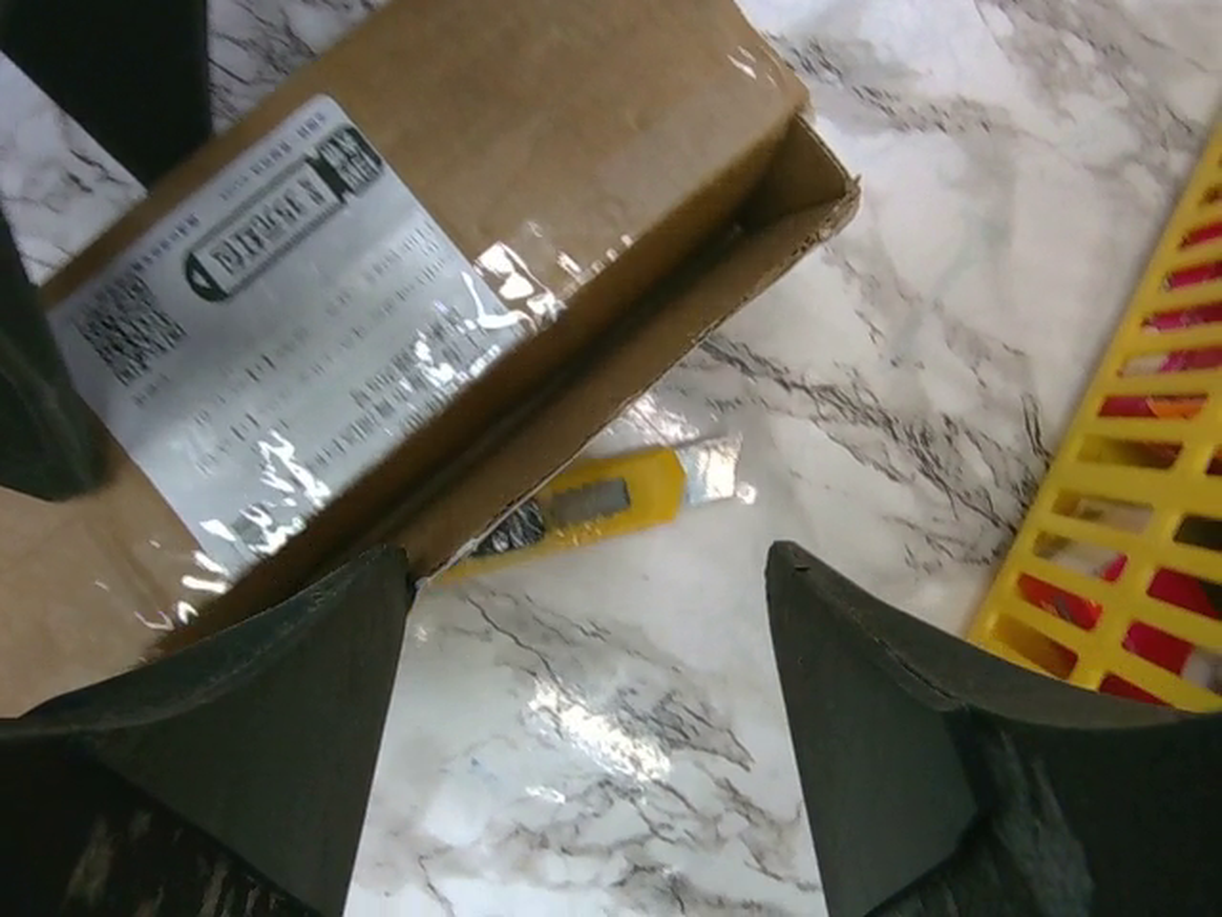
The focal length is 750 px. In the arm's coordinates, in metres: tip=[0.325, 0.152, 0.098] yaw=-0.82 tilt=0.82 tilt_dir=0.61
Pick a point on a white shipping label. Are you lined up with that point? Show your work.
White shipping label: pixel (298, 316)
Spot straight below the gripper: (557, 511)
Offset right in the picture ≈ -0.053 m
Offset up in the picture ≈ 0.048 m
Picture right, in the arm's axes = (cos(yaw), sin(yaw)) = (cos(-0.82), sin(-0.82)) = (0.682, -0.731)
Picture up, in the arm's axes = (-sin(yaw), cos(yaw)) = (0.731, 0.682)
Move = offset right · picture right + offset up · picture up = -0.053 · (0.682, -0.731) + 0.048 · (0.731, 0.682) = (-0.001, 0.071) m
Target = tip + move = (0.325, 0.152) + (-0.001, 0.071) = (0.324, 0.223) m
Length of the move = √((-0.001)² + 0.071²) = 0.071 m
Lined up (within 0.02 m)? 0.071 ≥ 0.02, so no
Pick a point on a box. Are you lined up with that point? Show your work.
Box: pixel (375, 314)
Spot straight below the gripper: (557, 511)
Offset right in the picture ≈ -0.038 m
Offset up in the picture ≈ 0.048 m
Picture right, in the arm's axes = (cos(yaw), sin(yaw)) = (cos(-0.82), sin(-0.82)) = (0.682, -0.731)
Picture up, in the arm's axes = (-sin(yaw), cos(yaw)) = (0.731, 0.682)
Move = offset right · picture right + offset up · picture up = -0.038 · (0.682, -0.731) + 0.048 · (0.731, 0.682) = (0.009, 0.061) m
Target = tip + move = (0.325, 0.152) + (0.009, 0.061) = (0.334, 0.213) m
Length of the move = √(0.009² + 0.061²) = 0.062 m
Lined up (within 0.02 m)? 0.062 ≥ 0.02, so no
